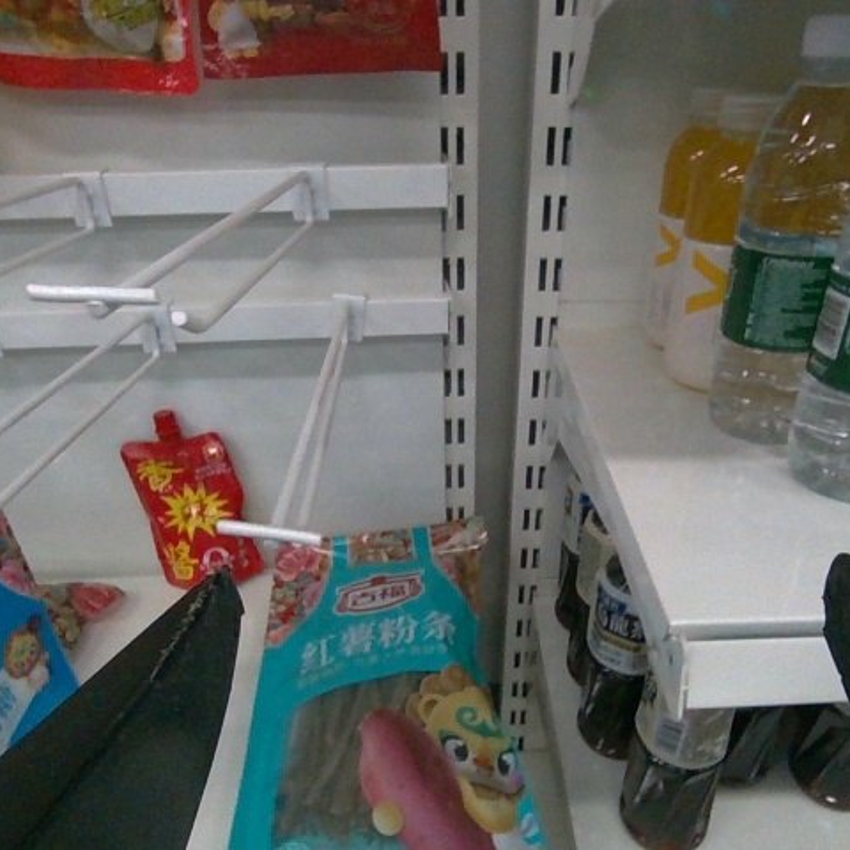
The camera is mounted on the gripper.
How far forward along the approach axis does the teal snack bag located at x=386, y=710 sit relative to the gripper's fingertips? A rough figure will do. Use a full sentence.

For the fingertips to be even with the teal snack bag located at x=386, y=710, the arm must advance 0.25 m.

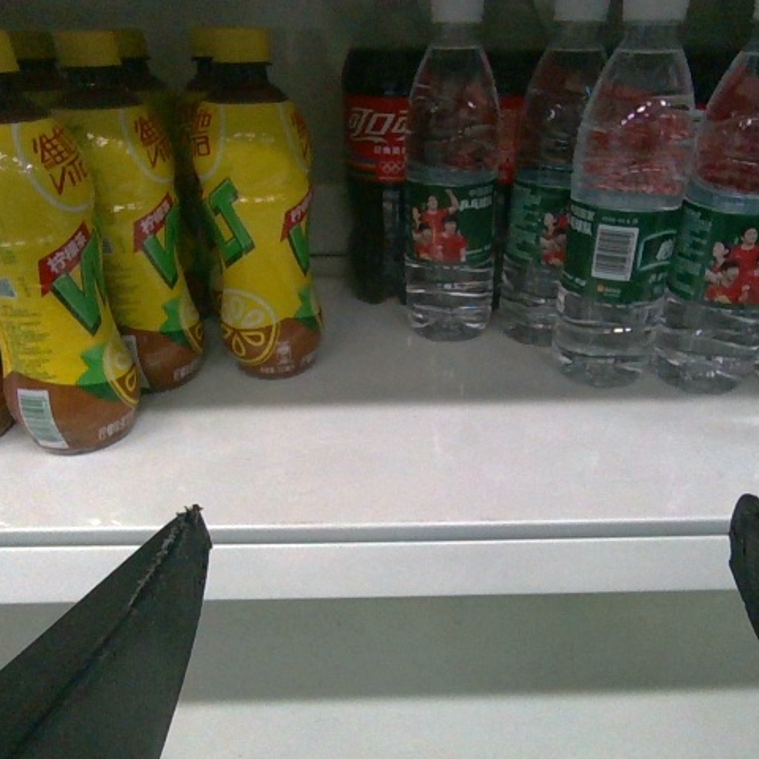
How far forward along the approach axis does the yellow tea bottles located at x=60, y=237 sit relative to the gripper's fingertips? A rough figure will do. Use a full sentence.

For the fingertips to be even with the yellow tea bottles located at x=60, y=237, the arm must advance 0.22 m.

